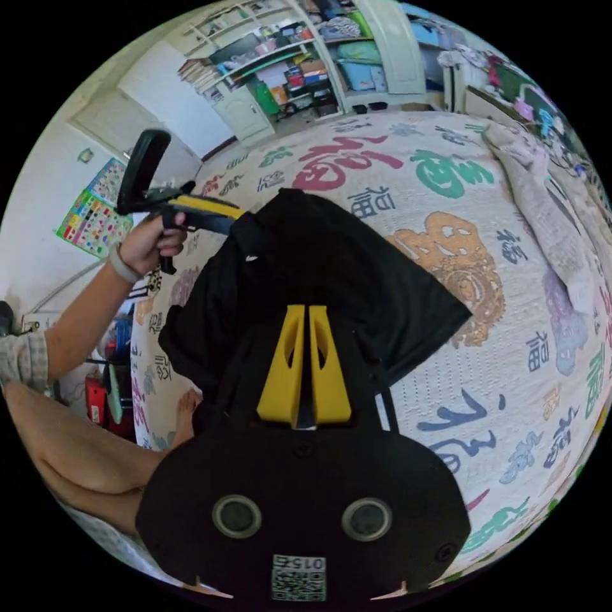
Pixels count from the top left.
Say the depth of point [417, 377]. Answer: approximately 15.8 cm
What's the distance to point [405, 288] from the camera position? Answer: approximately 17.9 cm
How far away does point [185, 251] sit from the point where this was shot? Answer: approximately 37.4 cm
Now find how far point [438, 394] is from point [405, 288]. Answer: approximately 11.9 cm
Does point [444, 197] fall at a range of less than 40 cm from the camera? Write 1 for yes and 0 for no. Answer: 1
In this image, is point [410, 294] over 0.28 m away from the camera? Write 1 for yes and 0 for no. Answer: 0
